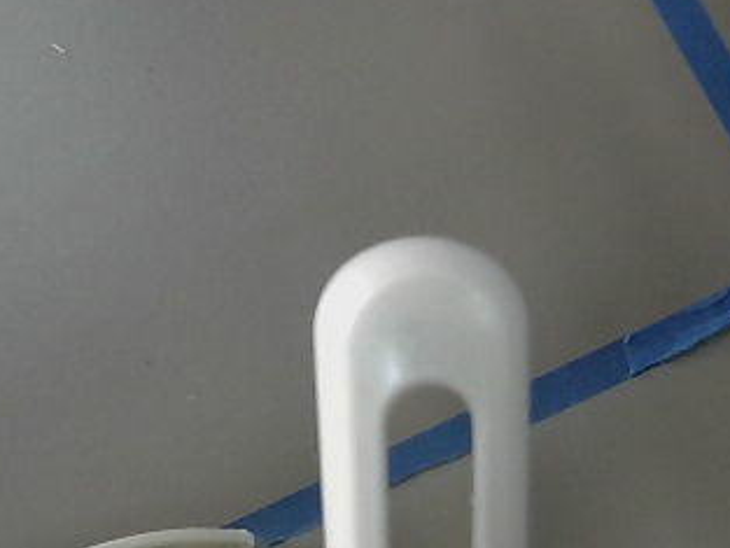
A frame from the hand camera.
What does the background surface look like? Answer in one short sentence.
It is a plain, smooth grey surface with blue tape on it.
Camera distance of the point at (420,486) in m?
approximately 0.262 meters
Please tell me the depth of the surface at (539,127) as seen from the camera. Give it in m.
approximately 0.281 meters
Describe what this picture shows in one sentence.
A white, rounded, loop-shaped object is seen close up in front of a plain grey surface marked with strips of blue tape, with the edge of a pale curved object at the bottom left.
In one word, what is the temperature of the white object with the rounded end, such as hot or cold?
Unknown
